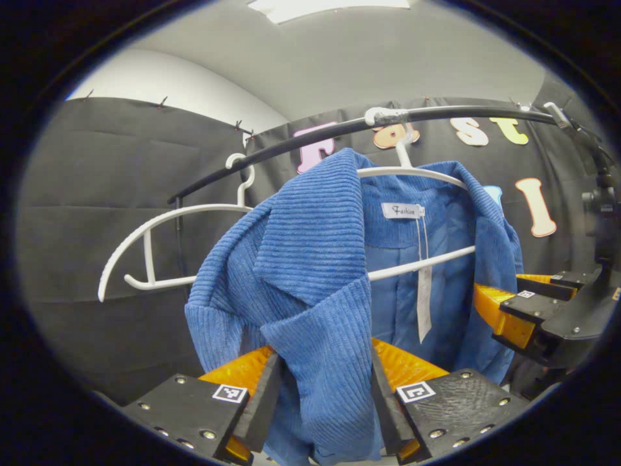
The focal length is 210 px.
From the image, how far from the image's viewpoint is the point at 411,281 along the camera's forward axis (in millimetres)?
187

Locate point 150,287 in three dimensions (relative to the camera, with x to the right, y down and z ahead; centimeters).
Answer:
(-16.0, 6.0, 15.3)

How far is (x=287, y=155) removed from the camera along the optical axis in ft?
3.656

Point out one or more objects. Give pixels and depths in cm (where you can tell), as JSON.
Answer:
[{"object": "white hanger", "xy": [419, 174]}, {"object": "black rail", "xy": [458, 112], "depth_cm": 15.3}]

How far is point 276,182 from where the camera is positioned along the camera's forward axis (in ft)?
3.608

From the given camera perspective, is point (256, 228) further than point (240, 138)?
No

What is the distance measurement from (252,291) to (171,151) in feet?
3.577

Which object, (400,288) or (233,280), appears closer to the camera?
(233,280)

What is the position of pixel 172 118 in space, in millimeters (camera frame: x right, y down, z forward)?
(-793, -733, 797)

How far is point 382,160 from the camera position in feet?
2.894

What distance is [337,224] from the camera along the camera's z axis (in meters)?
0.119

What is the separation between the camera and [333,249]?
114mm

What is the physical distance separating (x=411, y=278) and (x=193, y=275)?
933 millimetres

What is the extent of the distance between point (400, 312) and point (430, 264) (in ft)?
0.213

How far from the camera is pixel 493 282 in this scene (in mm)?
154

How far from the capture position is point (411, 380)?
0.215 feet

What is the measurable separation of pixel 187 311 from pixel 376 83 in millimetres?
2743

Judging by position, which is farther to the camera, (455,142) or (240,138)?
(240,138)
